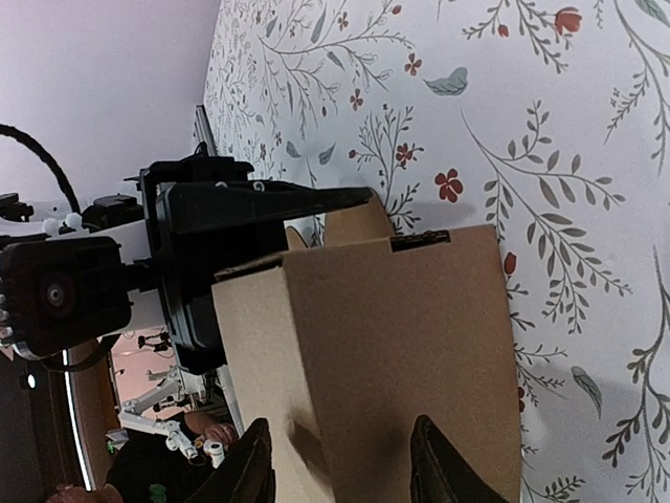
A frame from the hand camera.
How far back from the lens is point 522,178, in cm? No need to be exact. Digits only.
13
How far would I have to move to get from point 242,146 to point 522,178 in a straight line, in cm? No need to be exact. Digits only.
37
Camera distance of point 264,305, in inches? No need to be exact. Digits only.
4
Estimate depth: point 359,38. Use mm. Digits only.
202
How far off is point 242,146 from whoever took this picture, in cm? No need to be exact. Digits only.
43
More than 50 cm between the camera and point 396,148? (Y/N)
N
